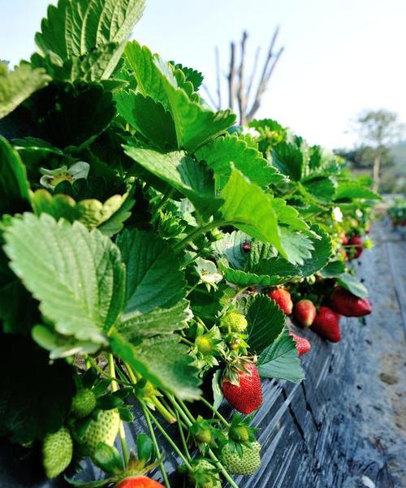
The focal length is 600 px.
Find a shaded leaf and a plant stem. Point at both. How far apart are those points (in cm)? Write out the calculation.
Shaded leaf: pixel (262, 321), depth ≈ 53.6 cm
Plant stem: pixel (121, 424), depth ≈ 38.2 cm
Offset in the image plane ≈ 11.5 cm
Depth offset = 53.6 - 38.2 = 15.4 cm
Total distance = √(offset in the image plane² + depth offset²) = √(11.5² + 15.4²) = 19.2 cm
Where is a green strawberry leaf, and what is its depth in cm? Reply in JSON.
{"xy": [175, 99], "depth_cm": 35.6}
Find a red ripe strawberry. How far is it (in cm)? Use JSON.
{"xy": [243, 387], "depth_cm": 49.8}
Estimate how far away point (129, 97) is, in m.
0.393
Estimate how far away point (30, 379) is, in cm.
33.0
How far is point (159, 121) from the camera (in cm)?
40.1
